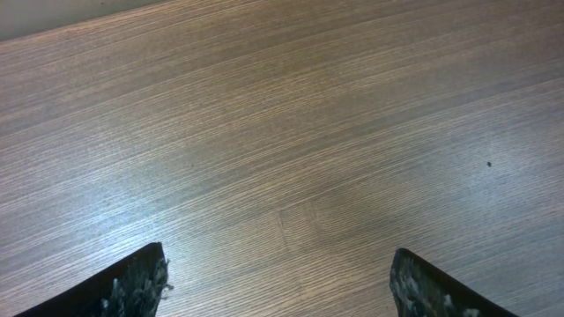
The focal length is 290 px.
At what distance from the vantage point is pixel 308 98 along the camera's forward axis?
33.1 cm

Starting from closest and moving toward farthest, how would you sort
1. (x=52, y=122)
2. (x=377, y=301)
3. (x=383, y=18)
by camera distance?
(x=377, y=301), (x=52, y=122), (x=383, y=18)

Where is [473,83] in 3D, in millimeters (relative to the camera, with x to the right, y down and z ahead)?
(232, -92, 342)

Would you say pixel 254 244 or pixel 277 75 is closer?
pixel 254 244

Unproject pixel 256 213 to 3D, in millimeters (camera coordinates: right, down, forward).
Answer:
(-28, 58, 305)

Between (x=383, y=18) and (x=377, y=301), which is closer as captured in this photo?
(x=377, y=301)

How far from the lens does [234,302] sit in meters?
0.29

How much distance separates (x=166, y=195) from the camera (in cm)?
30.6

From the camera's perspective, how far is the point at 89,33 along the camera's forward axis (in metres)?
0.34

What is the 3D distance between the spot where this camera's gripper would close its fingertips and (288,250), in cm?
21.4

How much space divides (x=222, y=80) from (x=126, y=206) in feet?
0.57

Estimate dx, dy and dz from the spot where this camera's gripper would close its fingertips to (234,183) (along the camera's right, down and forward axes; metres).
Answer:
(-0.050, -0.007, 0.215)

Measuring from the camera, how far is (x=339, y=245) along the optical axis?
30.2cm

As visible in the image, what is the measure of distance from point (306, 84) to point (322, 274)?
21.0 centimetres

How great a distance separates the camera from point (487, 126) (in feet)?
1.09

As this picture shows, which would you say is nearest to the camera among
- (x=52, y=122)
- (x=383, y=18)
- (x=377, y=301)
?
(x=377, y=301)

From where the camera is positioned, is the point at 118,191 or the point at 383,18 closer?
the point at 118,191

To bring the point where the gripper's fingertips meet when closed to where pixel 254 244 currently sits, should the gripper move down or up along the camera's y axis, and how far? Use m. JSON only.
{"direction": "down", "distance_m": 0.055}

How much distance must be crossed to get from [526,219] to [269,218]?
28.6 centimetres

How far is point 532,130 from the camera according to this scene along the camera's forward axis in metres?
0.33

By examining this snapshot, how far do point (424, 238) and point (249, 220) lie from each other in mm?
189

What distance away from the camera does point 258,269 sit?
295 millimetres

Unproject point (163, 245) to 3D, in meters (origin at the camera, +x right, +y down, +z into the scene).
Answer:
(-0.124, 0.090, 0.296)

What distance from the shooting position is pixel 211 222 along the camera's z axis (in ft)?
0.99

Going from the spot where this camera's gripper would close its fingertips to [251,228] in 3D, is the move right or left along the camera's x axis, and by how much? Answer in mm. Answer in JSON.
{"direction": "left", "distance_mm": 31}

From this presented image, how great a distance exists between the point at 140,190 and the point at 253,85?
0.17 meters

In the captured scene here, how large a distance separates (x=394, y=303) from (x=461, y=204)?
131mm
